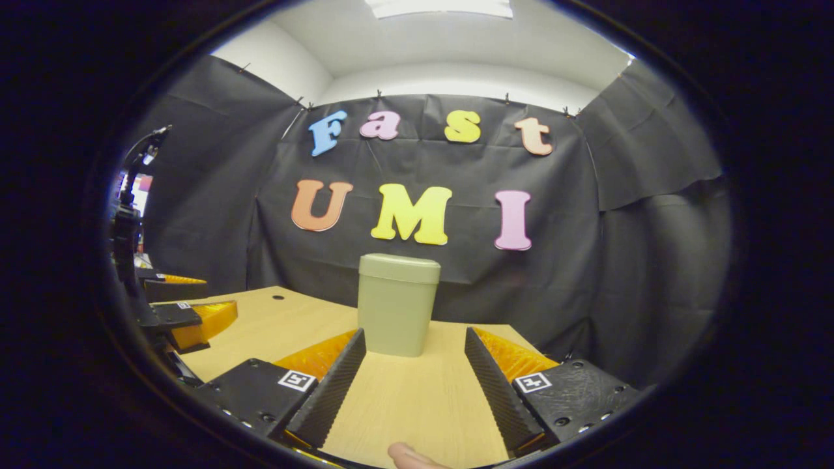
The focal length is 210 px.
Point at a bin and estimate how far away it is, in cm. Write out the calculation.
Pixel: (395, 304)
Edges: (357, 300), (432, 310)
Size in the image = √((432 − 357)² + (310 − 300)²) = 76 px
Actual size ≈ 18.5 cm
Depth = focal length × actual size ÷ size in the image = 210 × 18.5 ÷ 76 = 51.1 cm
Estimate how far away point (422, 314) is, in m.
0.479
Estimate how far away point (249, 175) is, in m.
0.774
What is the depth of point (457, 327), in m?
0.744
